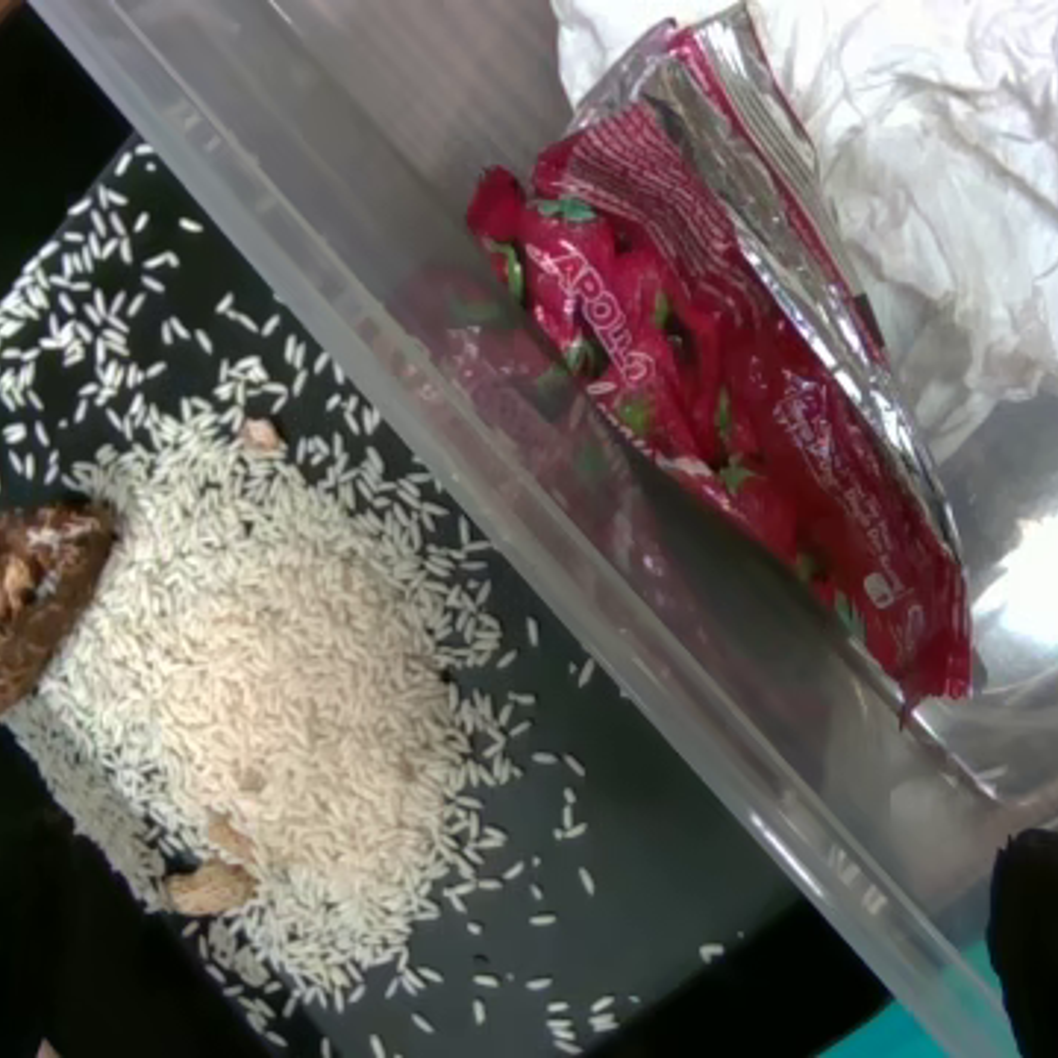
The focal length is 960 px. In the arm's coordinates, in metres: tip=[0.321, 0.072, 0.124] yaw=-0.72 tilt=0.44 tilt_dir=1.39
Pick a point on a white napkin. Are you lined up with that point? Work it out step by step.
White napkin: at (1044, 136)
Where the gripper would land: (668, 638)
Offset right in the image ≈ 0.066 m
Offset up in the image ≈ 0.096 m
Image right, in the arm's axes = (cos(yaw), sin(yaw)) = (cos(-0.72), sin(-0.72)) = (0.752, -0.659)
Image up, in the arm's axes = (-sin(yaw), cos(yaw)) = (0.659, 0.752)
Move = offset right × image right + offset up × image up = 0.066 × (0.752, -0.659) + 0.096 × (0.659, 0.752) = (0.113, 0.029) m
New position = tip + move = (0.321, 0.072) + (0.113, 0.029) = (0.434, 0.101) m
Length of the move = √(0.113² + 0.029²) = 0.117 m
Lined up (within 0.02 m)? 0.117 ≥ 0.02, so no
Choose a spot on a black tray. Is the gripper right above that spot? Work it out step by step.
Black tray: at (19, 145)
Where the gripper would land: (668, 638)
Offset right in the image ≈ -0.153 m
Offset up in the image ≈ 0.115 m
Image right, in the arm's axes = (cos(yaw), sin(yaw)) = (cos(-0.72), sin(-0.72)) = (0.752, -0.659)
Image up, in the arm's axes = (-sin(yaw), cos(yaw)) = (0.659, 0.752)
Move = offset right × image right + offset up × image up = -0.153 × (0.752, -0.659) + 0.115 × (0.659, 0.752) = (-0.039, 0.187) m
New position = tip + move = (0.321, 0.072) + (-0.039, 0.187) = (0.282, 0.259) m
Length of the move = √((-0.039)² + 0.187²) = 0.191 m
Lined up (within 0.02 m)? 0.191 ≥ 0.02, so no
